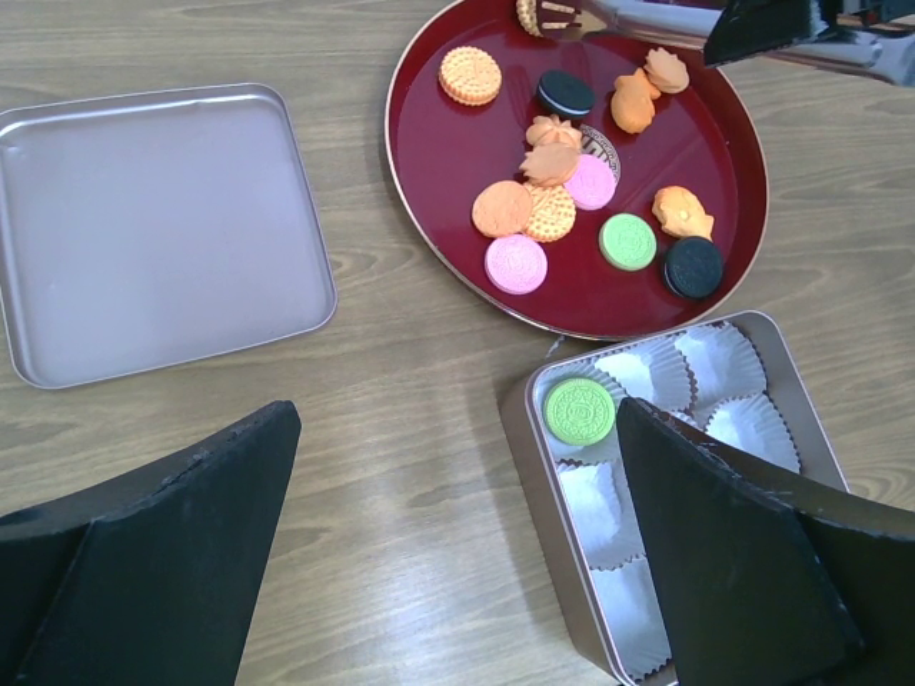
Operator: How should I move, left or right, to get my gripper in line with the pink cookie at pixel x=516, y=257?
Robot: That's right.
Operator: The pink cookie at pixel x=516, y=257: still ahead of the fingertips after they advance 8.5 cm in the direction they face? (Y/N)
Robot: Y
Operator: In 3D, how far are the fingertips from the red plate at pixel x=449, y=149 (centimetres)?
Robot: That's about 30.6 cm.
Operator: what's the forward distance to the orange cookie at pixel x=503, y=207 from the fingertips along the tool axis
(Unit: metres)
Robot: The orange cookie at pixel x=503, y=207: 0.241 m.
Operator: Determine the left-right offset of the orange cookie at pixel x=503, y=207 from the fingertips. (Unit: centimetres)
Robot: About 3.2 cm to the right, I think.
